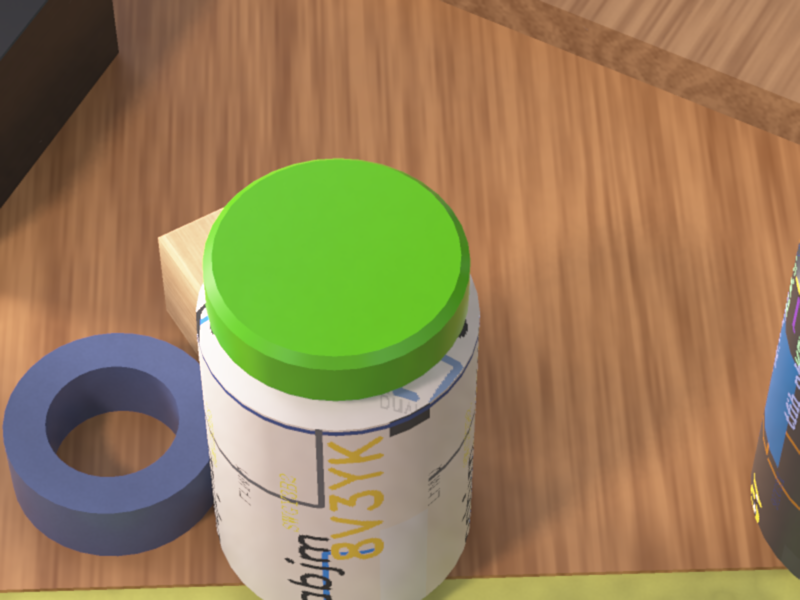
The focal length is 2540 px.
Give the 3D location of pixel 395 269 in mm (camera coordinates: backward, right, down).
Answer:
(-526, -1, -6)

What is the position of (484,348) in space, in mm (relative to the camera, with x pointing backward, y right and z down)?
(-644, 21, 12)

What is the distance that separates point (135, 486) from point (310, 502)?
0.06 metres

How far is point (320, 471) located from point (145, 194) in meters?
0.16

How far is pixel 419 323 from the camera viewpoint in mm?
517

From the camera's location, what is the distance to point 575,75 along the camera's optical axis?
70.0cm

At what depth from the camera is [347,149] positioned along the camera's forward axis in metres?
0.68

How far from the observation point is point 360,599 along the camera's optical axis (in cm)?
58.1

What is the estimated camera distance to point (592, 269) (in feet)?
2.16

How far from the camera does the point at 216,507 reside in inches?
23.24

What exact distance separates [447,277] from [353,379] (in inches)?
1.17

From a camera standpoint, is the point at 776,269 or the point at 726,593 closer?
the point at 726,593

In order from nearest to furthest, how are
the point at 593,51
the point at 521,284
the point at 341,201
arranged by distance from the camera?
the point at 341,201, the point at 521,284, the point at 593,51

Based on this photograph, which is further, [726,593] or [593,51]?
[593,51]

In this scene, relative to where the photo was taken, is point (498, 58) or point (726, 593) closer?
point (726, 593)

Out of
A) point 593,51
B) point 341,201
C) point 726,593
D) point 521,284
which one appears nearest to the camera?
point 341,201

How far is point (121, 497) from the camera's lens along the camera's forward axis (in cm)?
59.4

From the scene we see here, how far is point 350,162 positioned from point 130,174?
0.487 feet

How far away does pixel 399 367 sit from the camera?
0.52 metres

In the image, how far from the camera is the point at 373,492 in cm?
54.6

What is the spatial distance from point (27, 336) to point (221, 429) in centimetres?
11.3

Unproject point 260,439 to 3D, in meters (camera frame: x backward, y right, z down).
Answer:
(-0.537, -0.029, 0.029)

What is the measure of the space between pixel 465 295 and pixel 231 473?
0.07m
